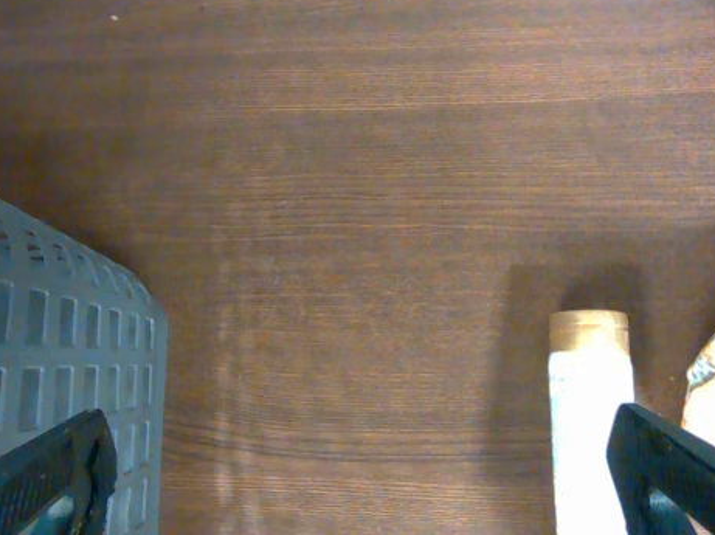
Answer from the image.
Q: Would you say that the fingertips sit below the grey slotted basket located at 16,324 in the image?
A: Yes.
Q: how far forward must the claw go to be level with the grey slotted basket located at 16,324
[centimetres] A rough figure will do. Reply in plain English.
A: To be level with the grey slotted basket located at 16,324, the gripper must still advance 11 cm.
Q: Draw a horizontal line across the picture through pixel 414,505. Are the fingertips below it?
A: No.
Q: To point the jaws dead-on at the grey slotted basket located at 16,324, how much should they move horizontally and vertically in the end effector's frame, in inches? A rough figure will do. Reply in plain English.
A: To line the gripper up with the grey slotted basket located at 16,324 in its own frame, it should move 6 in to the left and 2 in down.
